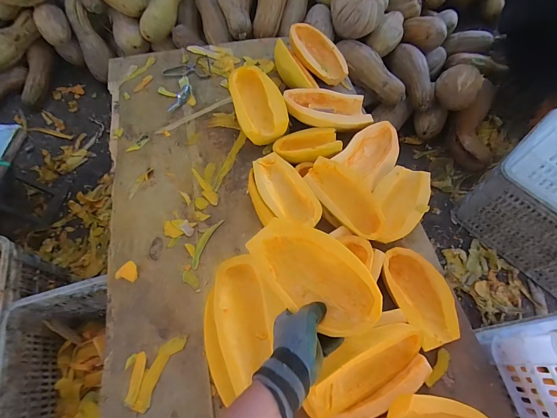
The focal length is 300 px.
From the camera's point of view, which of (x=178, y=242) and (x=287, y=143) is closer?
(x=178, y=242)

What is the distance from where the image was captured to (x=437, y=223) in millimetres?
1059

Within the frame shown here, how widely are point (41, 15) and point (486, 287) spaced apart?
1.805 metres

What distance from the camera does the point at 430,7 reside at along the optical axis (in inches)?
51.02

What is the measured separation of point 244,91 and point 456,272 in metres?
0.862

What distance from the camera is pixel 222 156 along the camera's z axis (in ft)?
2.531

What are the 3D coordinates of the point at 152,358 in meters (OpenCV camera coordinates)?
(-0.235, 0.278, 0.565)

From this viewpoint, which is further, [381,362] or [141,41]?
[141,41]

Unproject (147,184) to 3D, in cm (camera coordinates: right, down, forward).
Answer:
(-31.4, -6.0, 72.8)

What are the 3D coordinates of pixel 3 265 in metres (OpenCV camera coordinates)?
(-0.639, 0.132, 0.705)

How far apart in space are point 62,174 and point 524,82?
167.8 centimetres

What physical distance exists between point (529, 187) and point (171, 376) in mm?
951

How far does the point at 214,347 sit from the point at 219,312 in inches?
2.13

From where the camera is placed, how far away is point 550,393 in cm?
45.8

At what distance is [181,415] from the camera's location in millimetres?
534

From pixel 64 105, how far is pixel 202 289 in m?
1.064

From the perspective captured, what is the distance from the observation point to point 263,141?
759 mm

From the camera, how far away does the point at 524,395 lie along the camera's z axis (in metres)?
0.511

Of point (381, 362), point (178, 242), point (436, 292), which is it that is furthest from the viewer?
point (178, 242)

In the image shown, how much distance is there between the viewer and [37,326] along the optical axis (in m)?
0.740

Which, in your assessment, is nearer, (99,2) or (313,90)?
(313,90)

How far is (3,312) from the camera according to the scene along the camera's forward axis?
0.662 metres

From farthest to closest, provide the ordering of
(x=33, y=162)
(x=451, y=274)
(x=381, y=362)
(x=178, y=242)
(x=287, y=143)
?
(x=33, y=162), (x=451, y=274), (x=287, y=143), (x=178, y=242), (x=381, y=362)
